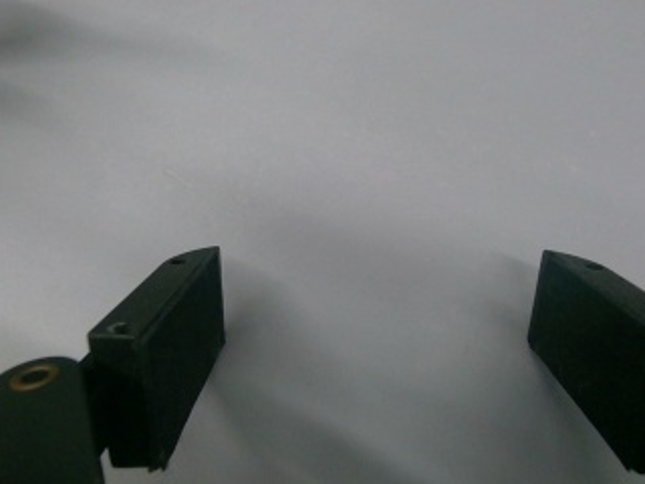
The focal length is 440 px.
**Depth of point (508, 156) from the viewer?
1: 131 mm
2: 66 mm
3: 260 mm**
1

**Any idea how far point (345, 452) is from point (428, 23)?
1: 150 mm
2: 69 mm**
1

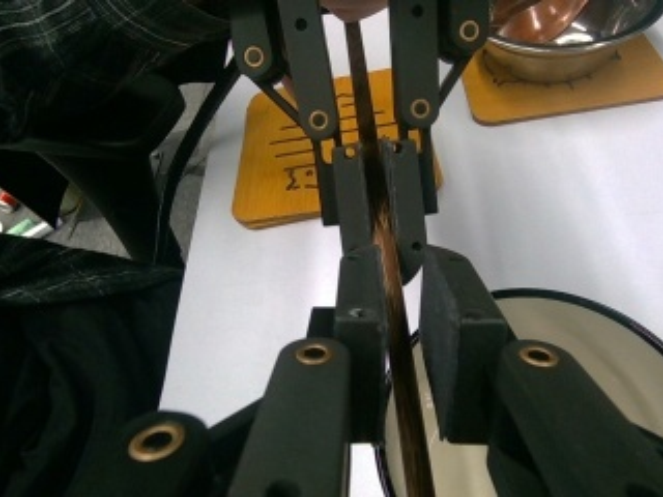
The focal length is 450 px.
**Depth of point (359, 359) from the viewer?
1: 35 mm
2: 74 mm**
2

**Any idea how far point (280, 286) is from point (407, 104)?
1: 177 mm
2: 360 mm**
1

